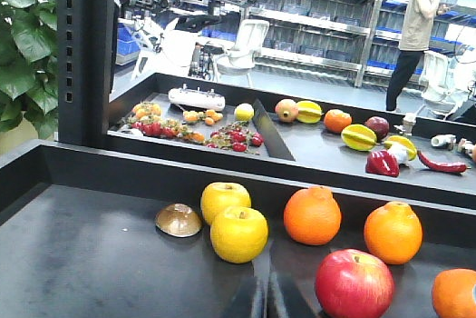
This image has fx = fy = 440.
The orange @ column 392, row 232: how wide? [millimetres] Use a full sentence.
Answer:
To grasp the orange @ column 392, row 232, the gripper must open about 89 mm.
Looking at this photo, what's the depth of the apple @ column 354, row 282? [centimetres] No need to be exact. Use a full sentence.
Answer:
The distance between the lens and the apple @ column 354, row 282 is 53 cm.
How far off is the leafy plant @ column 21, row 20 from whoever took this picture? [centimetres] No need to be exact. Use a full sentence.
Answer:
From where the picture was taken, the leafy plant @ column 21, row 20 is about 196 cm away.
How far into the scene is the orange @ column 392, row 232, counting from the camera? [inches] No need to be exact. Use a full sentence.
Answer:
The orange @ column 392, row 232 has a depth from the camera of 28 in.
